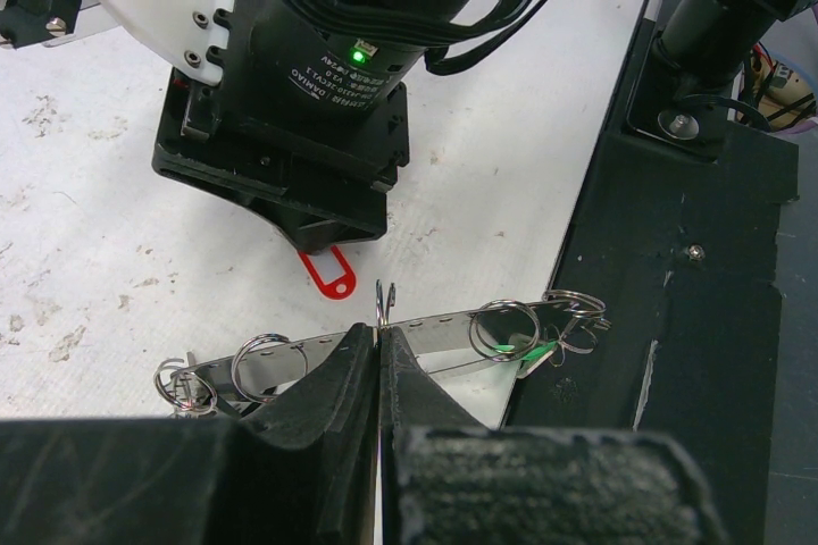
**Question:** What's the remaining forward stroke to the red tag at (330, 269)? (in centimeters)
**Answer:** 10.6 cm

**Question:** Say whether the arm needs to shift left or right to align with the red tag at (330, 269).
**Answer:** left

